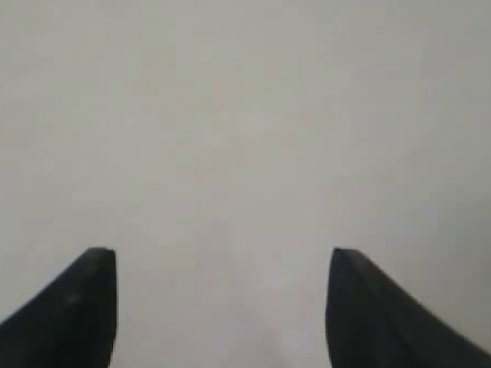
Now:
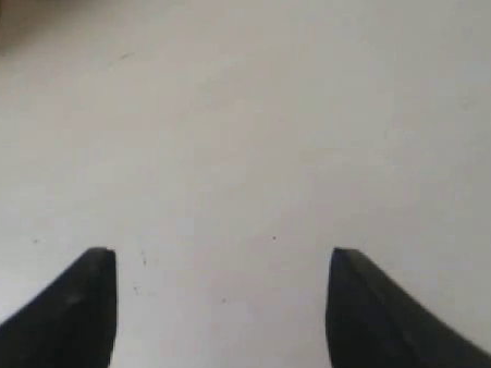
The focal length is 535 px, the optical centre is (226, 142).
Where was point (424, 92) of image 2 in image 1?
[200, 142]
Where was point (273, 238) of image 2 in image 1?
hidden
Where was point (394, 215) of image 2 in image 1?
[178, 282]
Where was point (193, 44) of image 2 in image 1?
out of view
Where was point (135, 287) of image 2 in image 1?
out of view
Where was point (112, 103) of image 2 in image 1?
out of view
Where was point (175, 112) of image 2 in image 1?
out of view
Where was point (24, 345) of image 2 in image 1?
on the gripper
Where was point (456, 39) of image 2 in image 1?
[227, 87]
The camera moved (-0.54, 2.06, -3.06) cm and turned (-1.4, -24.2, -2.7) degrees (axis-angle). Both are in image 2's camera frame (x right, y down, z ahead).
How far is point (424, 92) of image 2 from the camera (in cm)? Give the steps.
In image 1: (200, 142)
Lens distortion: small
With the camera's turn undone = (200, 142) rotated by (1.4, 24.2, 2.7) degrees = (436, 133)
Shift in y = 133 - 92 = 41 px
Pixels from centre = 133 - 142 = -9 px
Depth = (focal length * move down - pixels from centre * move ahead) / shift = (535 * 2.06 - (-9) * (-3.06)) / 41 = (1102.1 - 27.54) / 41 = 1074.56 / 41 = 26.2 cm
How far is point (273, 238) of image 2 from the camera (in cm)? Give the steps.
In image 1: hidden, so can't triangulate
Depth by eye: about 25.9 cm
